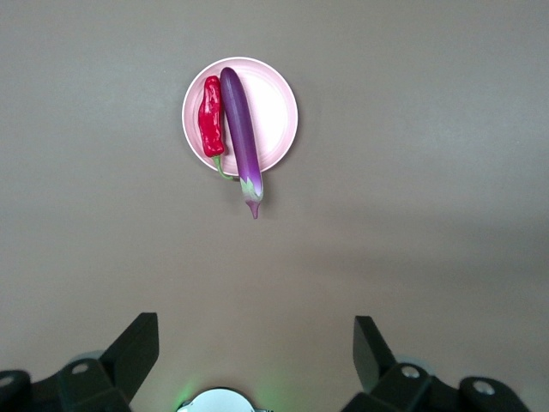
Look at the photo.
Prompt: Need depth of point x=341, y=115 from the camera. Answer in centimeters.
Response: 59.3 centimeters.

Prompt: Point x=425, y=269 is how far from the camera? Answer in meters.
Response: 0.644 meters.

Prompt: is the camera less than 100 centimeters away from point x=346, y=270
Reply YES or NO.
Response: YES.

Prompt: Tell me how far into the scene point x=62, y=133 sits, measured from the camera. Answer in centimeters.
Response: 59.7 centimeters.

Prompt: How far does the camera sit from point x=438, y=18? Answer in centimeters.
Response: 56.3 centimeters.

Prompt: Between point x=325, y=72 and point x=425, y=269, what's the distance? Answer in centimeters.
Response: 41.4 centimeters.

